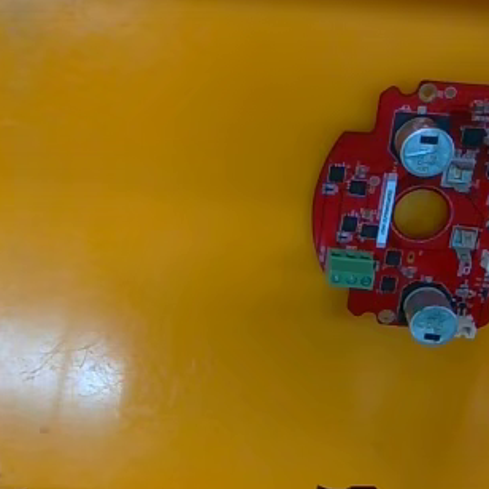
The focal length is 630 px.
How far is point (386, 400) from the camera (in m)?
0.26
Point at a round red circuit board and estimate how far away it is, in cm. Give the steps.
Position in the image: (438, 207)
Edges: (442, 84), (442, 297)
Size in the image = 297 − 84 = 213 px
Real size ≈ 7.7 cm
Depth = focal length × real size ÷ size in the image = 630 × 7.7 ÷ 213 = 22.8 cm
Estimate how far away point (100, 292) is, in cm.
23.8
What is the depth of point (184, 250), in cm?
23.1
